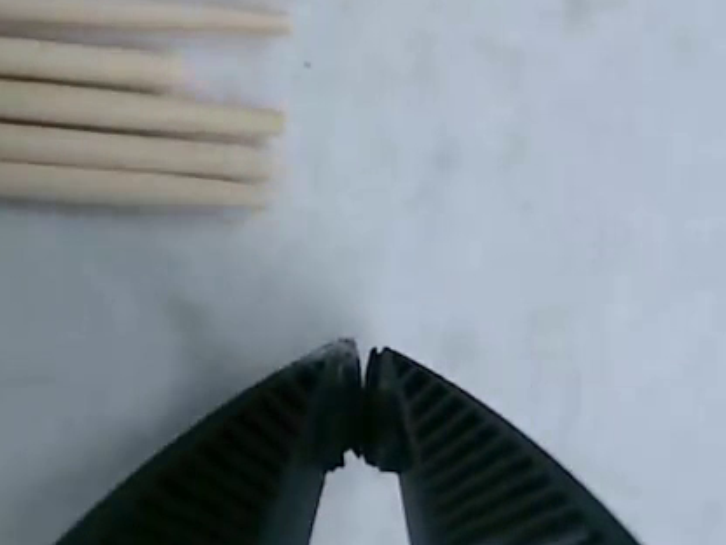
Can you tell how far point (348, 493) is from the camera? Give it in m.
0.152 meters
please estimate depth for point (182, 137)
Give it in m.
0.142 meters
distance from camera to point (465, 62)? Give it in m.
0.156 meters
